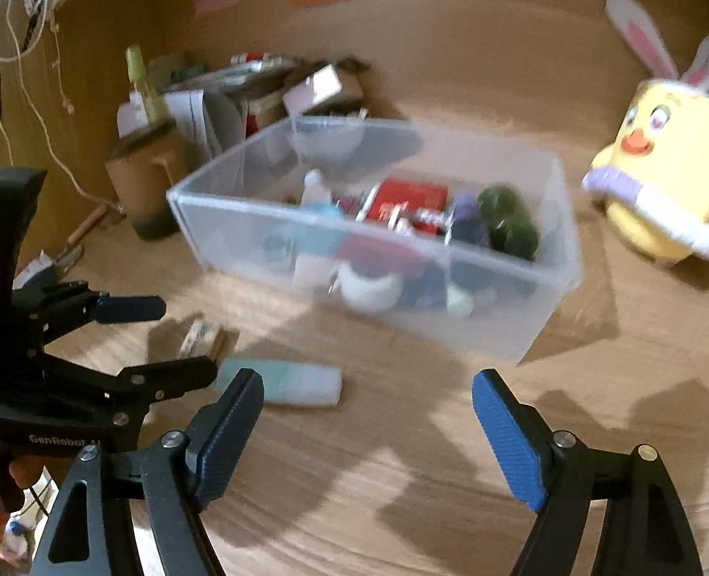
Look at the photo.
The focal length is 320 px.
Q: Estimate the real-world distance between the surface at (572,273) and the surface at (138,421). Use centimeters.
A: 19.2 centimeters
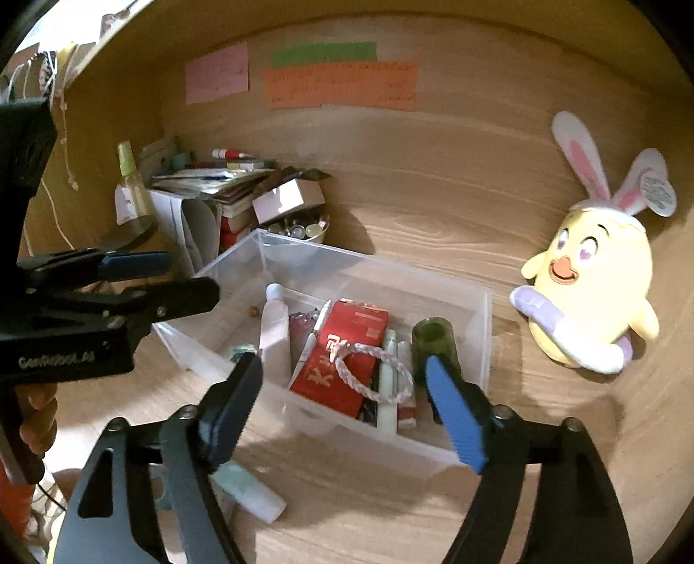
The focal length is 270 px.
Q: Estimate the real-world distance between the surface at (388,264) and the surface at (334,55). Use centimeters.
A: 27.5 centimeters
